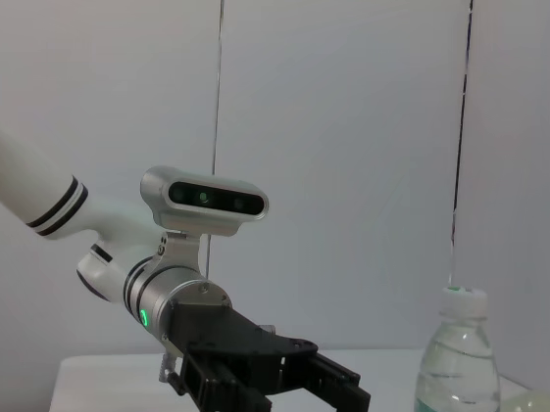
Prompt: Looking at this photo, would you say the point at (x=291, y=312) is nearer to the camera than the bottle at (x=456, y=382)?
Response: nope

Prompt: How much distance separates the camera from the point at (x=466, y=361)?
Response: 411 millimetres

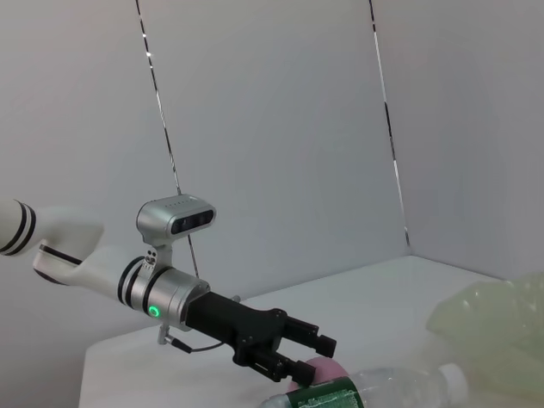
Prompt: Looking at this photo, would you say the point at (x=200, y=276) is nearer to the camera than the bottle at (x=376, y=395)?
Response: nope

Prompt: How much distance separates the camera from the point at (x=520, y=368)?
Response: 433 millimetres

